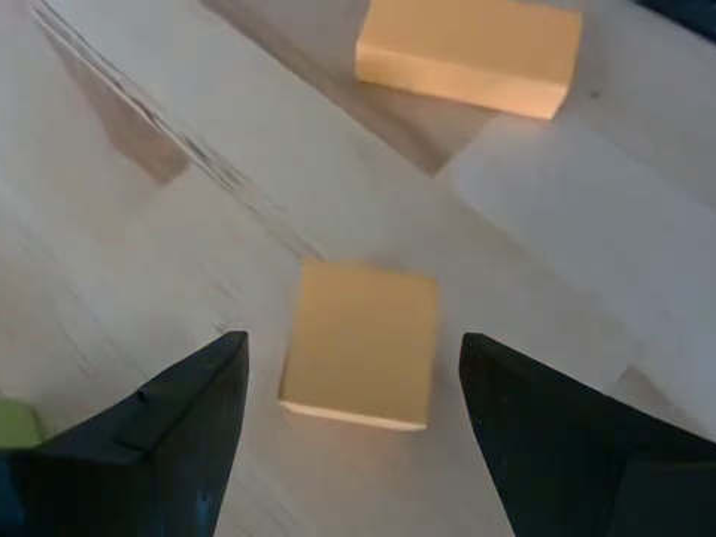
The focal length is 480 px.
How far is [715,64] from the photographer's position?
155 mm

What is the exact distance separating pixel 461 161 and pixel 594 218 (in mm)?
39

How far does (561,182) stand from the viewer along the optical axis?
0.141m

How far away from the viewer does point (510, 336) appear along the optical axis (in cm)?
12.7

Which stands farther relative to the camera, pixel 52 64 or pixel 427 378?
pixel 52 64

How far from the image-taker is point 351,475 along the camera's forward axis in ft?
0.378

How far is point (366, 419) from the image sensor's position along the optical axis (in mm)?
96

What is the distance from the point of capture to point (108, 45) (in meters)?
0.159

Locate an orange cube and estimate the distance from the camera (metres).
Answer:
(361, 346), 0.098 metres

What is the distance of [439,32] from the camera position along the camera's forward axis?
142 mm

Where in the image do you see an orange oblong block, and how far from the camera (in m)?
(469, 55), 0.139 m

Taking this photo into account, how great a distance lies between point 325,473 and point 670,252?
4.21 inches

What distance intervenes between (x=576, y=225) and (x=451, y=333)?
0.047 metres

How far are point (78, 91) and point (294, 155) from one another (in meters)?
0.078

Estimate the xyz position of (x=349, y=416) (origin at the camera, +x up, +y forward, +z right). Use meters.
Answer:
(-0.029, 0.096, -0.002)

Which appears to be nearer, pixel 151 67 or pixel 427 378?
pixel 427 378

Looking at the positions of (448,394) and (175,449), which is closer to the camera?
(175,449)

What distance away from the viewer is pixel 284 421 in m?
0.119

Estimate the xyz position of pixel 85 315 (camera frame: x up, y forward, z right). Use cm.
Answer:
(-1.3, 12.7, -7.5)
